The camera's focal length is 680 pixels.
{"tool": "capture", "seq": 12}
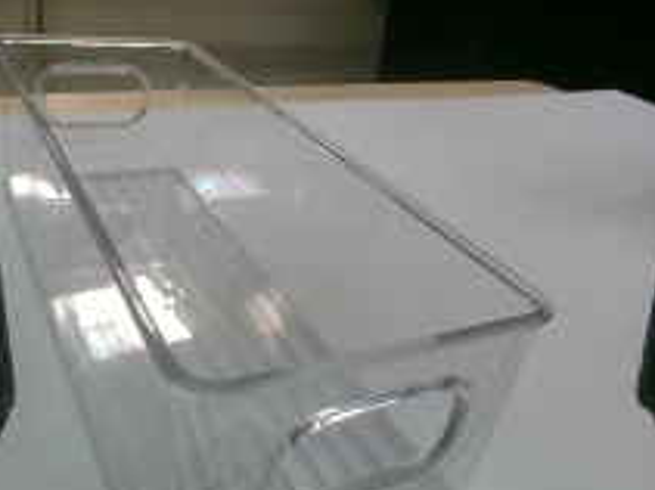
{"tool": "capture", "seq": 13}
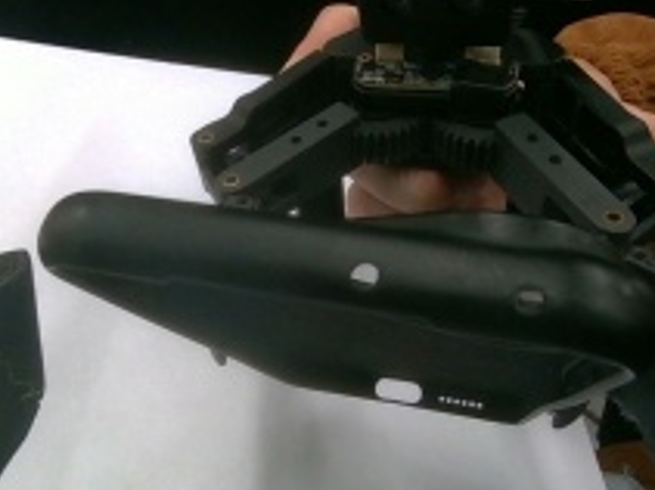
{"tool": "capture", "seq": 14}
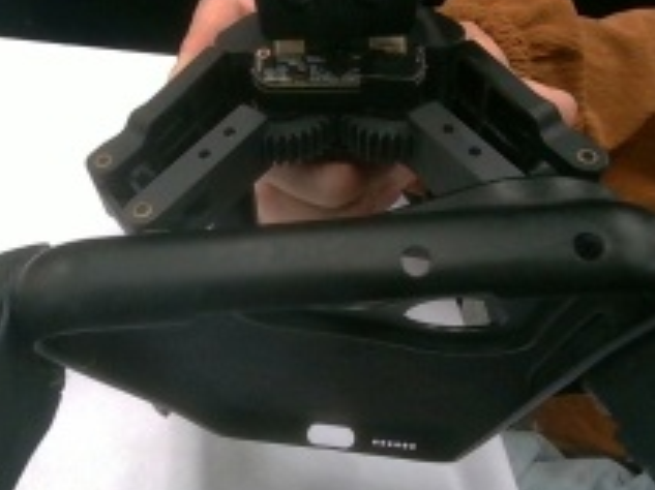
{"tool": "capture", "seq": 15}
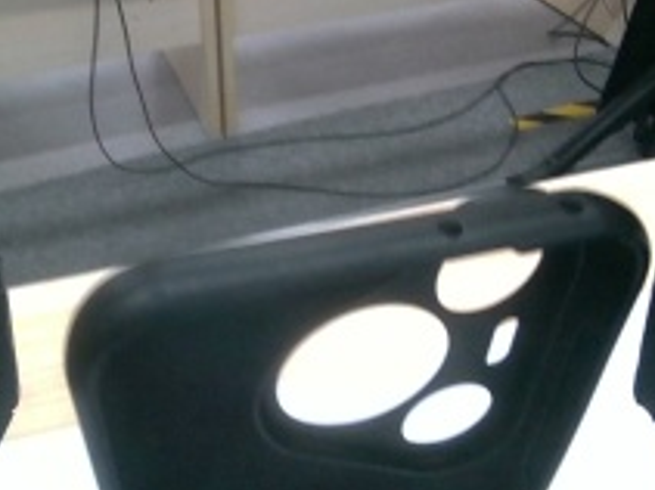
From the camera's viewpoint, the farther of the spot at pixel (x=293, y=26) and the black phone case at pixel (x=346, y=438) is the spot at pixel (x=293, y=26).
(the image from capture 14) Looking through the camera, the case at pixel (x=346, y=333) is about 0.10 metres away.
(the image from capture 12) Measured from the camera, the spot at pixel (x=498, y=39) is 1.58 metres away.
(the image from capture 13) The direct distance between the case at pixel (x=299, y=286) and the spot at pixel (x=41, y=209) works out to 0.29 metres.
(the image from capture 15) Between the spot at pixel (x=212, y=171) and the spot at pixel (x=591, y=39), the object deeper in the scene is the spot at pixel (x=591, y=39).
